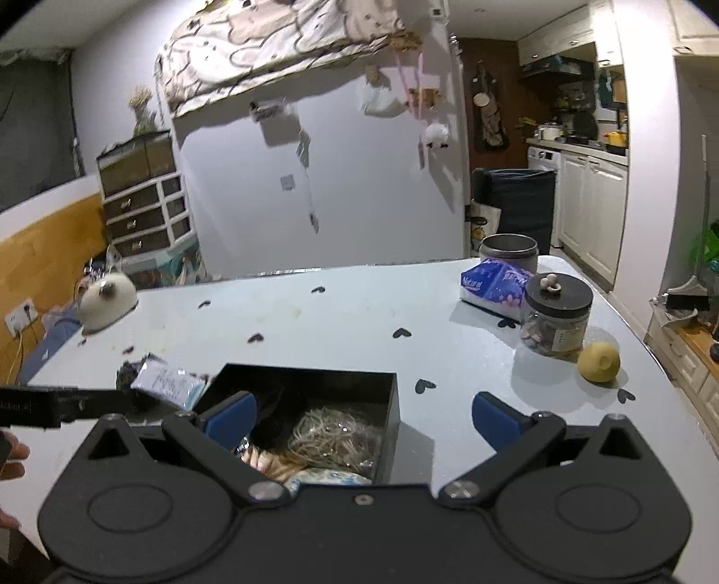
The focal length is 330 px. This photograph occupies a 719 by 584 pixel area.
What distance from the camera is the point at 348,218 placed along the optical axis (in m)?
1.255

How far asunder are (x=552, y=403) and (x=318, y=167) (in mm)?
1127

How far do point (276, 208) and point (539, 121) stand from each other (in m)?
2.762

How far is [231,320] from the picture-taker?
58.3cm

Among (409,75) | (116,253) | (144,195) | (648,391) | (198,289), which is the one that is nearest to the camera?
(648,391)

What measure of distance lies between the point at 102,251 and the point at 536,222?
2.019 m

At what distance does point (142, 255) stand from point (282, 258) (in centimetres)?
60.1

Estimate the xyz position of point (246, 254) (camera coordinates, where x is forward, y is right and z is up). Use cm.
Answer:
(136.0, -51.7, 24.8)

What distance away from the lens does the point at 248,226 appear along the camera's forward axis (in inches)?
51.13

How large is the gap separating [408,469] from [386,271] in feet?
1.473

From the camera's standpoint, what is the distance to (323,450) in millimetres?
282

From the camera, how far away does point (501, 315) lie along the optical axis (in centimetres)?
48.8

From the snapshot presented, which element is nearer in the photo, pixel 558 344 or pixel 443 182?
pixel 558 344

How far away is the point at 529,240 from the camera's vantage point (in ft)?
1.885

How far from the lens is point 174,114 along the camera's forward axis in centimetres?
101.1

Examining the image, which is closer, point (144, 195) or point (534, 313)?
point (534, 313)

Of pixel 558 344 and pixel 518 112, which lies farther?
pixel 518 112

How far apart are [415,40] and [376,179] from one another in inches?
21.82

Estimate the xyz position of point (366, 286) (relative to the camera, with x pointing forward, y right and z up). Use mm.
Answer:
(627, -1, 47)

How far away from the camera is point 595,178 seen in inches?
65.03

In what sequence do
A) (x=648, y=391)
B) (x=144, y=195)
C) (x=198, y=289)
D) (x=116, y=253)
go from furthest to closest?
1. (x=116, y=253)
2. (x=144, y=195)
3. (x=198, y=289)
4. (x=648, y=391)

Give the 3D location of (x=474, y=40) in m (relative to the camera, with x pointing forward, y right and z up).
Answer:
(2.236, 1.008, 2.546)

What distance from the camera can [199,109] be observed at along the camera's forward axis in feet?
3.364
